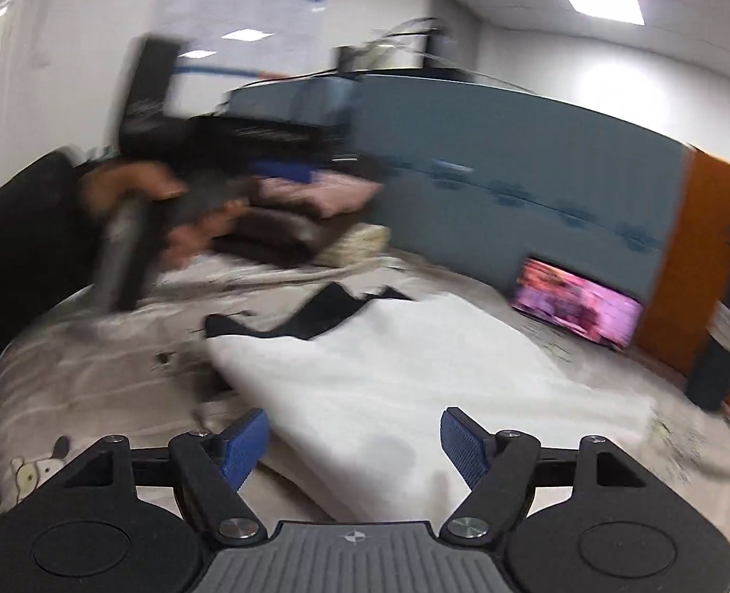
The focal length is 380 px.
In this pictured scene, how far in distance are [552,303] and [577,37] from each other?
416.7 cm

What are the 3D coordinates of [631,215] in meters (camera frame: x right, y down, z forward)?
(0.321, -0.103, 0.383)

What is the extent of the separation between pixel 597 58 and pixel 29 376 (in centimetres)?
445.2

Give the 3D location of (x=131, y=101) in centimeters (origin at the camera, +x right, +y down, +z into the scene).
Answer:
(-12.8, -11.1, 16.8)

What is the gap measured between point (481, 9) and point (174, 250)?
4.362 metres

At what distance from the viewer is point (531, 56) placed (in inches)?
131.05

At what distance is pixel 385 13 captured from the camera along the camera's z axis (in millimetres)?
2621

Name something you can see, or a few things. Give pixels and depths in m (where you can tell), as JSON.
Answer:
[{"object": "patterned sheet", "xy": [104, 382], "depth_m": 0.220}, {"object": "white garment", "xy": [418, 371]}]

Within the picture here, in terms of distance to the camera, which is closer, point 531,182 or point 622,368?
point 622,368

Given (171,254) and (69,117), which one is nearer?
(171,254)

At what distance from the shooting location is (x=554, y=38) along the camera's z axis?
10.115 ft

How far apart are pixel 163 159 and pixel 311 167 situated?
0.290 feet

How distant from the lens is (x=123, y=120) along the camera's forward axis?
0.560ft

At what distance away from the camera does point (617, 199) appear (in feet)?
1.277

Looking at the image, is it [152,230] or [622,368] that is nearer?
[152,230]

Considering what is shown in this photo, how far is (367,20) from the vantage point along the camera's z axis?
8.380ft

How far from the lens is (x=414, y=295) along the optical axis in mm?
453

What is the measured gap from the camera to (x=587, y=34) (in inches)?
109.83
